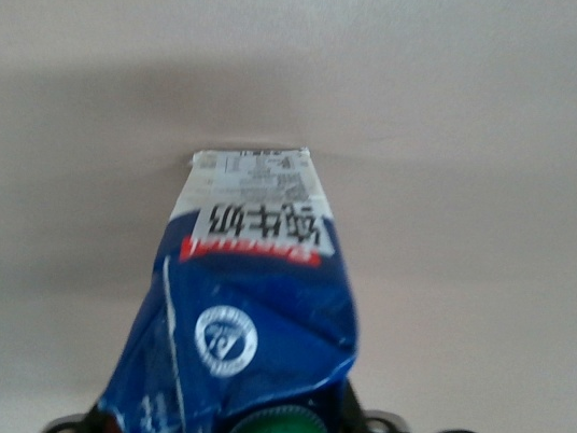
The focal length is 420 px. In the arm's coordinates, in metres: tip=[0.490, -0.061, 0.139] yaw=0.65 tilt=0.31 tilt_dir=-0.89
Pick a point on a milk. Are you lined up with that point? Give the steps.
Milk: pixel (247, 293)
Where the gripper would land: (240, 232)
Gap right in the image ~ 0.007 m
Gap up in the image ~ 0.057 m (measured parallel to the ground, though from here the point appears below the landing spot)
Image right, in the arm's axes = (cos(yaw), sin(yaw)) = (cos(0.65), sin(0.65)) = (0.796, 0.605)
Image up, in the arm's axes = (-sin(yaw), cos(yaw)) = (-0.605, 0.796)
Move = gap right * image right + gap up * image up = 0.007 * (0.796, 0.605) + 0.057 * (-0.605, 0.796) = (-0.029, 0.050) m
Target = tip + move = (0.490, -0.061) + (-0.029, 0.050) = (0.461, -0.011) m
Distance to move = sqrt((-0.029)**2 + 0.050**2) = 0.058 m
Lined up (within 0.02 m)? 0.058 >= 0.02, so no
